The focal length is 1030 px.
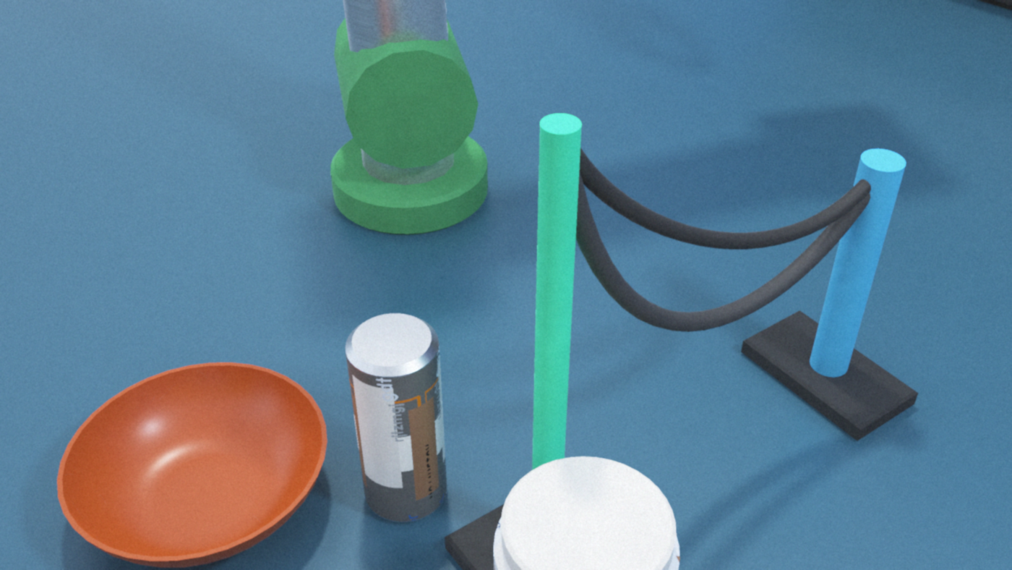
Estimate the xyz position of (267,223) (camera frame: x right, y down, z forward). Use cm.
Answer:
(-20.9, -5.4, 90.2)

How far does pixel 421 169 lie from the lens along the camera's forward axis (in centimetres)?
88.0

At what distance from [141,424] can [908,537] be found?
1.640 feet

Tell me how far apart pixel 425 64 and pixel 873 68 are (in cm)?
57.6

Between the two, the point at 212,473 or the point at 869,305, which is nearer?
the point at 212,473

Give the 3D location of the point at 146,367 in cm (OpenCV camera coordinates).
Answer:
(-26.6, 6.1, 75.9)

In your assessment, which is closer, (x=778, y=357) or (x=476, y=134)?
(x=778, y=357)

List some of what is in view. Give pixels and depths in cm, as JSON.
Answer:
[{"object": "can", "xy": [398, 415], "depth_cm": 58.4}]

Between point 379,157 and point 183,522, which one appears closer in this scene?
point 183,522

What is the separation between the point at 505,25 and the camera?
121.7 cm

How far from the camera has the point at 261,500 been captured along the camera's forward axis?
656mm

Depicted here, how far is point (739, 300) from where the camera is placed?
2.040 feet

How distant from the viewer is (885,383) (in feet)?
2.376

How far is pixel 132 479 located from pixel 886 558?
1.567ft

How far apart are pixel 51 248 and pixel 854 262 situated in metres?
0.647

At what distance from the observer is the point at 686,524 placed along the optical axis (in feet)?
2.121

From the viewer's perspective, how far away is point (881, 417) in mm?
702

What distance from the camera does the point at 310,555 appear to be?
629 mm
